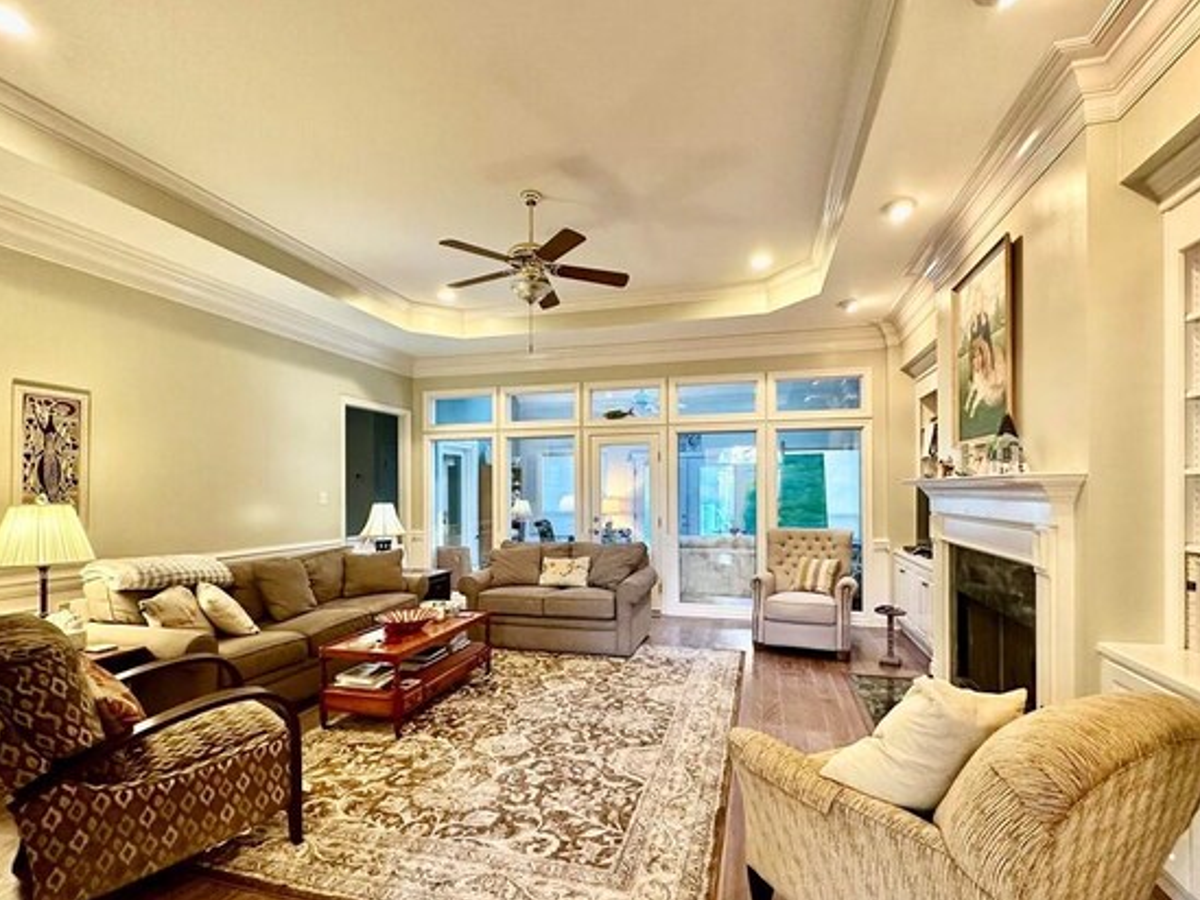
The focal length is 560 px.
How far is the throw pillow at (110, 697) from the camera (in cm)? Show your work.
Edge pixels: (85, 658), (118, 735)
Actual size ≈ 29.8 cm
Apparent size = √((118 − 85)² + (735 − 658)²) = 84 px
Distance = focal length × actual size ÷ apparent size = 560 × 29.8 ÷ 84 = 198.7 cm
